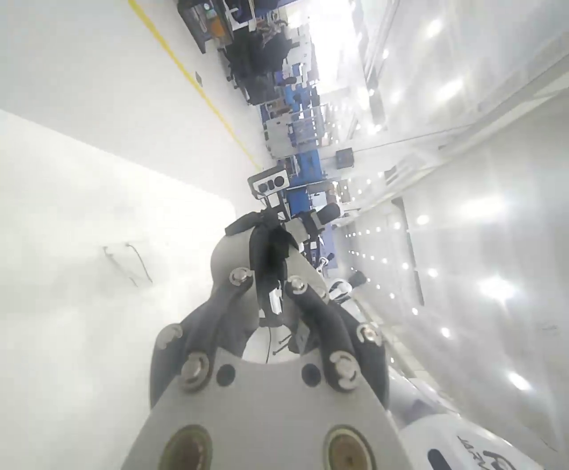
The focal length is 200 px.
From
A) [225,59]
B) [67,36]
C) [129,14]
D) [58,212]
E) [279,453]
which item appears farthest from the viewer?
[225,59]

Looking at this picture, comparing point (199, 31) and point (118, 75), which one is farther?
point (199, 31)

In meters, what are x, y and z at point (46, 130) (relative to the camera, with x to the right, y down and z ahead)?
(-0.330, -0.149, 0.287)

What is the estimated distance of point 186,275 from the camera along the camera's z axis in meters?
0.533

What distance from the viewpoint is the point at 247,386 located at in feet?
0.180

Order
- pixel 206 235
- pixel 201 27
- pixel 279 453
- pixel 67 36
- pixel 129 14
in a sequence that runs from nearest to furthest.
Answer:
pixel 279 453 < pixel 206 235 < pixel 67 36 < pixel 129 14 < pixel 201 27

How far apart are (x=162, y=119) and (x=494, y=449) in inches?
83.38

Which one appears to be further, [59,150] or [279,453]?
[59,150]

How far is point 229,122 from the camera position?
116.19 inches

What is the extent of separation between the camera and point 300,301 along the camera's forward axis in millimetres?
84

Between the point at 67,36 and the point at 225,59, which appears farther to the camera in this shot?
the point at 225,59

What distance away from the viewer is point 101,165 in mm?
360

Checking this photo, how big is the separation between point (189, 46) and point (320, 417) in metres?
3.013

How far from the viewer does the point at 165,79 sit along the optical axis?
1.645 metres

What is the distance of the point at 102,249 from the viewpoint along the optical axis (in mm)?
337

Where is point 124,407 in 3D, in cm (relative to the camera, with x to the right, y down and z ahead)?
(-24.4, 28.3, 32.5)

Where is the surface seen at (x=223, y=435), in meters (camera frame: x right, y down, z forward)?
(-0.012, 0.047, 0.047)

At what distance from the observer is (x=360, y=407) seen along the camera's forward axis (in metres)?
0.053

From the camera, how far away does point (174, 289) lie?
482mm

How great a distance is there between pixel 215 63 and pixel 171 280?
3.424 m

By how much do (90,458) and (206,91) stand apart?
2.961 meters

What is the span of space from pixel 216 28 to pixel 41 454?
3311 mm

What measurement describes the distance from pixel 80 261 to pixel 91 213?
0.269 feet
